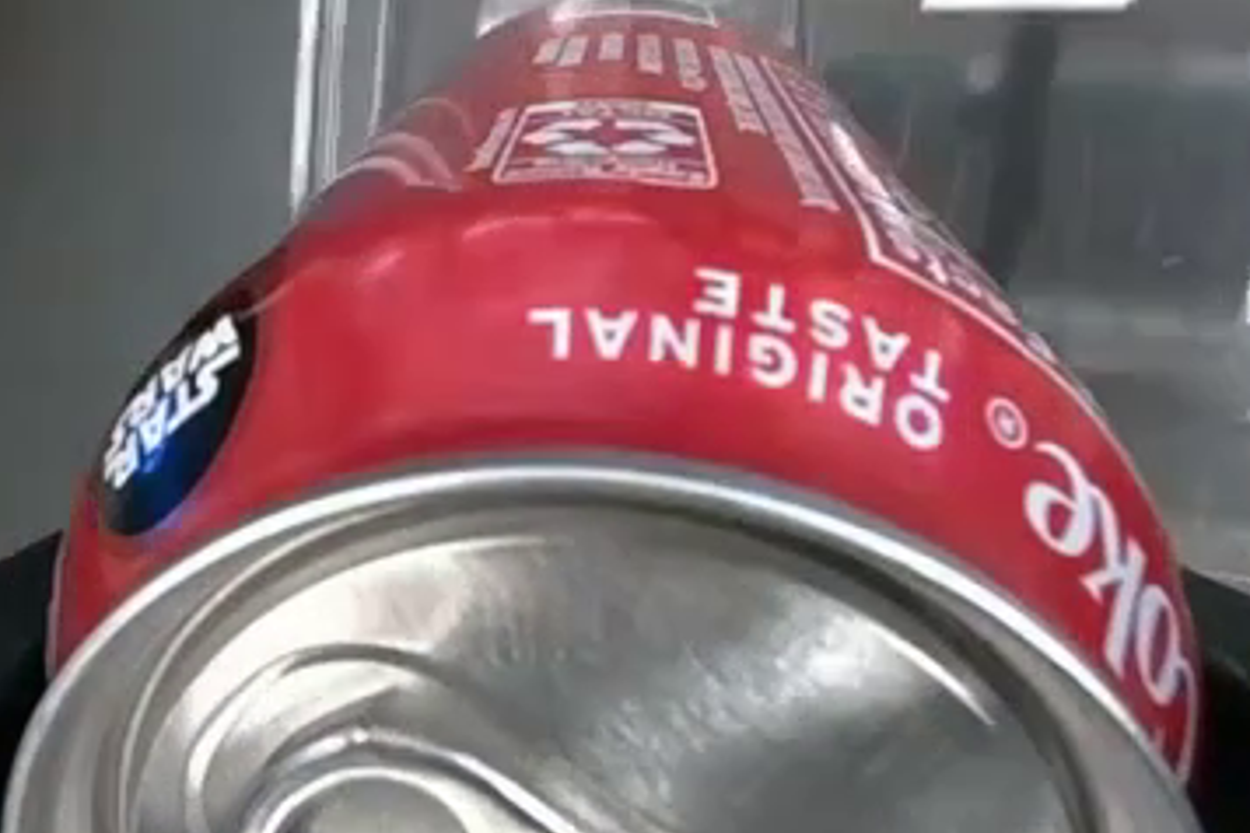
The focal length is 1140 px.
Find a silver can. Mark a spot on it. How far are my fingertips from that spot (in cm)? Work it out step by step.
Where the fingertips would meet: pixel (578, 528), depth: about 11.0 cm
Silver can: pixel (582, 701), depth: about 5.8 cm
Ahead = object depth - fingertip depth = 5.8 - 11.0 = -5.2 cm
Right of the fingertips: about -0.4 cm
Down from the fingertips: about 0.0 cm
Total distance = sqrt(ahead^2 + right^2 + down^2) = sqrt((-5.2)^2 + (-0.4)^2 + 0.0^2) = 5.2 cm
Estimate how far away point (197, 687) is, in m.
0.060
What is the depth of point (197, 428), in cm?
6.2
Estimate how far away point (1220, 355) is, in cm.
25.9
